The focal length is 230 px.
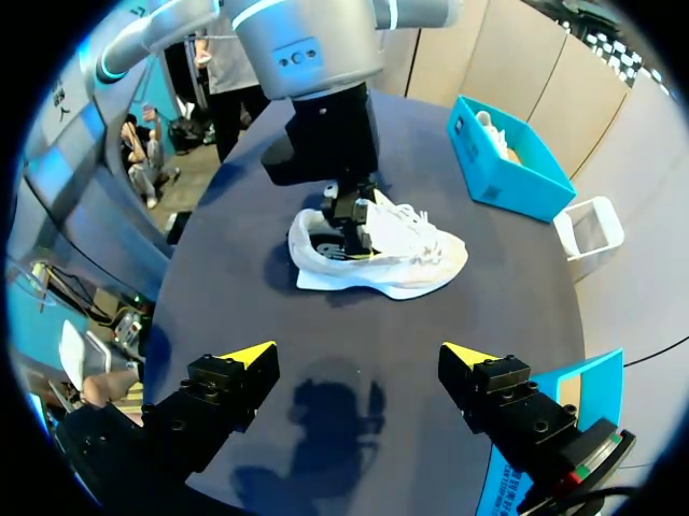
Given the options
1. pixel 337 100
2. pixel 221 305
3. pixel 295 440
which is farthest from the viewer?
pixel 221 305

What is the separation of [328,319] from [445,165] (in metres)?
0.488

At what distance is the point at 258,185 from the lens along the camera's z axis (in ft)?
1.473

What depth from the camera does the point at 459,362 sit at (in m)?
0.095

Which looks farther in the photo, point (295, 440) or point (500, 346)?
point (500, 346)

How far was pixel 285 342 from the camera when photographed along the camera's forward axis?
1.027 ft

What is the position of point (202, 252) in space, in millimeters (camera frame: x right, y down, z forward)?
(-306, -24, 365)

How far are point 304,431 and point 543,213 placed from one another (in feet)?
2.399

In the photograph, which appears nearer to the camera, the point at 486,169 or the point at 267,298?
the point at 267,298

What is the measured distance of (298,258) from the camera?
0.289 metres

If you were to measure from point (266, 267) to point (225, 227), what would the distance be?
0.454ft

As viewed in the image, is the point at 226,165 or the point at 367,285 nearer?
the point at 367,285

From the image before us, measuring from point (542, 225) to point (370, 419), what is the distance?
642mm

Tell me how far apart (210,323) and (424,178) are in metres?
0.537

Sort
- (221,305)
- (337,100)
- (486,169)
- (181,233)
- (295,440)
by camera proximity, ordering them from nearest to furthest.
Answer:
1. (337,100)
2. (295,440)
3. (221,305)
4. (486,169)
5. (181,233)

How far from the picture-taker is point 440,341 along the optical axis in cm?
33.3

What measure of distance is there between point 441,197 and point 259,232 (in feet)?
1.290

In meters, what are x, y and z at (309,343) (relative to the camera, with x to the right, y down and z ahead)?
(-0.075, 0.118, 0.317)

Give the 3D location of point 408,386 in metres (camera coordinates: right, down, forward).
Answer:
(0.073, 0.183, 0.299)

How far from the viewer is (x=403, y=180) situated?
1.597 feet

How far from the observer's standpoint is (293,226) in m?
0.277

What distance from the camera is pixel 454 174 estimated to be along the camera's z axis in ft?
1.712

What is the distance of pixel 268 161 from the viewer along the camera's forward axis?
0.187 meters
